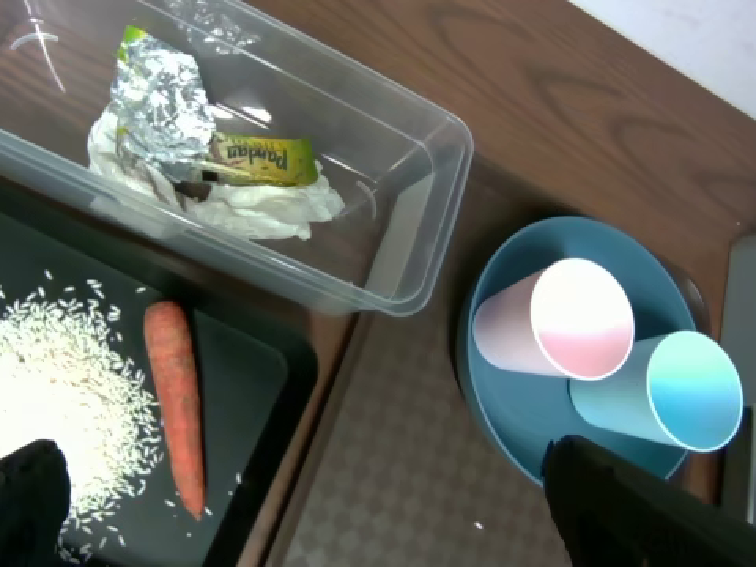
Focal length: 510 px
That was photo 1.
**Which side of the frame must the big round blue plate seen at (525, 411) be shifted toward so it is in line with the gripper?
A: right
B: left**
B

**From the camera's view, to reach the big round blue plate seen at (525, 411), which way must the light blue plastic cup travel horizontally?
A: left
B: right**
A

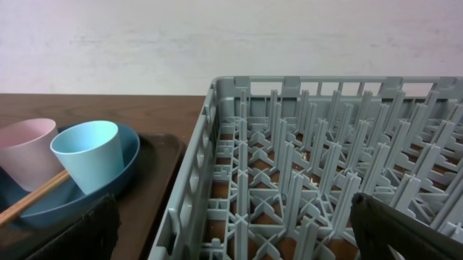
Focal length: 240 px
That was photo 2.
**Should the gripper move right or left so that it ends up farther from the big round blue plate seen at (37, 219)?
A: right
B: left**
A

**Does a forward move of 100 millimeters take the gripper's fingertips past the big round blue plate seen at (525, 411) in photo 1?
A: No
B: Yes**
A

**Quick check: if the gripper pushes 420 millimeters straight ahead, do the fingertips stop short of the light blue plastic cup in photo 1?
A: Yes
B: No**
B

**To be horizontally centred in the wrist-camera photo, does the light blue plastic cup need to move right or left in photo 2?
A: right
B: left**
A

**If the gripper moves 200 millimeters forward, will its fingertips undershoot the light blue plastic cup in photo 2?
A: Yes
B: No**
B

